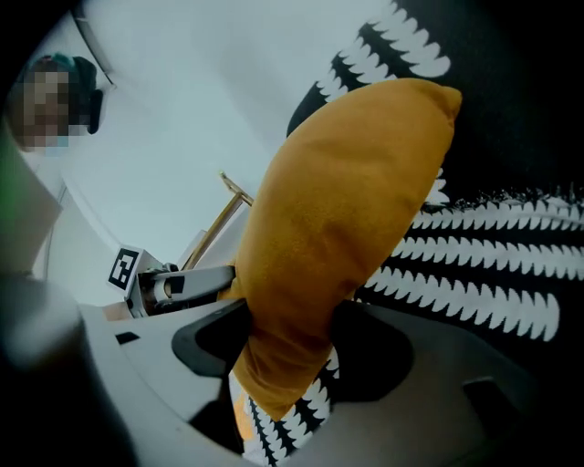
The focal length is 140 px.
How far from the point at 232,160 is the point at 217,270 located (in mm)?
964

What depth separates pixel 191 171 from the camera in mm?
801

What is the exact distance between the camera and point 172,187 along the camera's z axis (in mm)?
764

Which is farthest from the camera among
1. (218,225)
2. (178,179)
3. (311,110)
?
(178,179)

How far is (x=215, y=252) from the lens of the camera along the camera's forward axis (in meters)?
0.91

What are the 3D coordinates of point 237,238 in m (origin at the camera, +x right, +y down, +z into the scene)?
(-0.380, 0.057, 0.958)

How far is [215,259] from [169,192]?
581 mm

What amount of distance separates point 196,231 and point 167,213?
249mm

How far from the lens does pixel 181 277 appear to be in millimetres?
124

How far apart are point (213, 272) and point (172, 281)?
4.8 cm

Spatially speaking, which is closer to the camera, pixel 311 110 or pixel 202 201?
pixel 311 110

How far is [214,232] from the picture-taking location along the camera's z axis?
2.142 ft

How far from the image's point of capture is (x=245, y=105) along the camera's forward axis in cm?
37.8

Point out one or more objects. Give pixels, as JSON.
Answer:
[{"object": "pillow", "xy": [346, 219]}]

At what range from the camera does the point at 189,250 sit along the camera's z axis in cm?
58.7

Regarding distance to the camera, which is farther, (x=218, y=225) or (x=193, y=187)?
(x=193, y=187)

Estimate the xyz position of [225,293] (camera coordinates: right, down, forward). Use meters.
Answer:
(-0.070, 0.068, 0.134)

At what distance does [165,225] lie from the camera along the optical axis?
0.77 m
